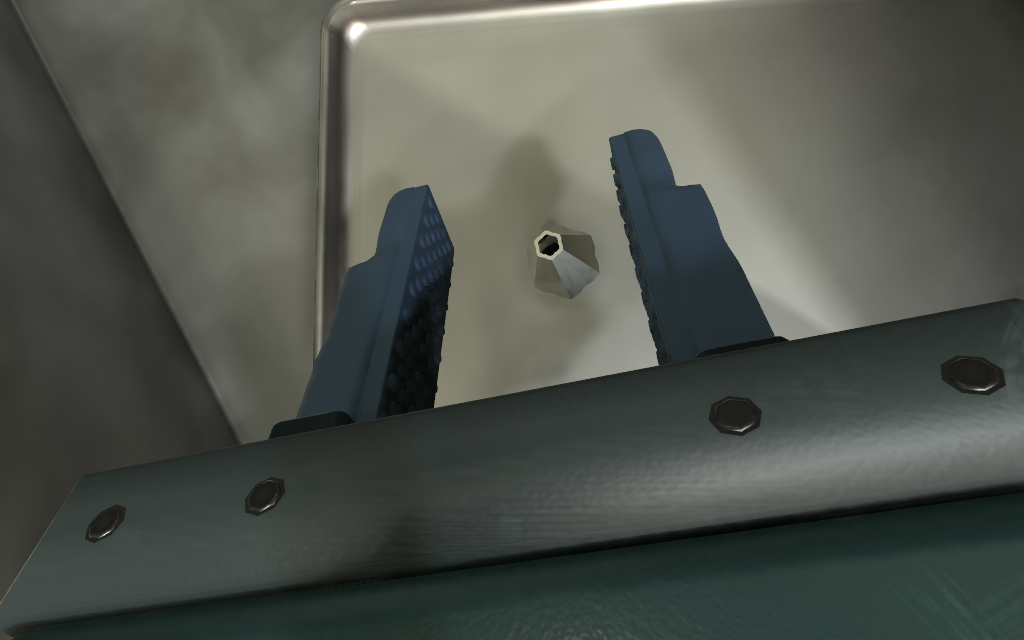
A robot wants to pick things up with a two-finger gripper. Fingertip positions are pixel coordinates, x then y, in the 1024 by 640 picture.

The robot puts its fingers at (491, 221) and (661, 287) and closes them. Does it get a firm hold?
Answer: Yes

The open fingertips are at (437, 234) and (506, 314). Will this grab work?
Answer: No

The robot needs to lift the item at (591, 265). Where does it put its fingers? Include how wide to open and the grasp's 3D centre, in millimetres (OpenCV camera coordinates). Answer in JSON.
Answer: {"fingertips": [[529, 227], [605, 307]], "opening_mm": 37, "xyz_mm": [18, -17, 203]}

